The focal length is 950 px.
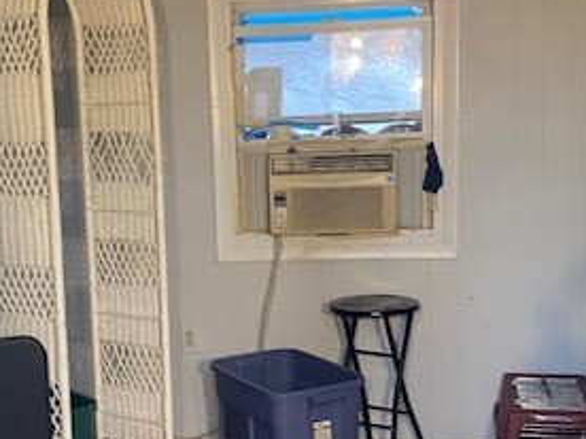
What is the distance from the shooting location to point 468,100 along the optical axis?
3609 millimetres

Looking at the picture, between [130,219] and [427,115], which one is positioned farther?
[427,115]

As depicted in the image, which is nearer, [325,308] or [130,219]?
[130,219]

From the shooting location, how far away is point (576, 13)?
352 cm

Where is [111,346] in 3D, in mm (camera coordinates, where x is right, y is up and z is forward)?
(-596, -418, 3069)

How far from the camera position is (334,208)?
3.66 m

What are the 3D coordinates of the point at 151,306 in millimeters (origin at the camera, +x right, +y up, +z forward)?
(-451, -278, 2991)

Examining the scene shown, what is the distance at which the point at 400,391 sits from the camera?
370cm

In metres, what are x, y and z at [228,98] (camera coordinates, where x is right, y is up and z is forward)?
(-0.25, 0.47, 3.68)

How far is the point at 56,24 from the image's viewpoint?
11.7 ft

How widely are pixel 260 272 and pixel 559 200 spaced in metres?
1.18

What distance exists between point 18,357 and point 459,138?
191cm

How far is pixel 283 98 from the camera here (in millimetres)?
3675

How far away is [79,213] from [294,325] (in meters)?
0.96

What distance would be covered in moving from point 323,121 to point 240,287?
73cm

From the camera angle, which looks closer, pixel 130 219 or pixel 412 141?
pixel 130 219

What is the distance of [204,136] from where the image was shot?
370 cm

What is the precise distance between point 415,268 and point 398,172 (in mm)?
383

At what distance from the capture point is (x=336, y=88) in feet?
12.0

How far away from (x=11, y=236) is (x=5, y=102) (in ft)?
1.22

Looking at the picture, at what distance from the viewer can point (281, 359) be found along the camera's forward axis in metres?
3.63
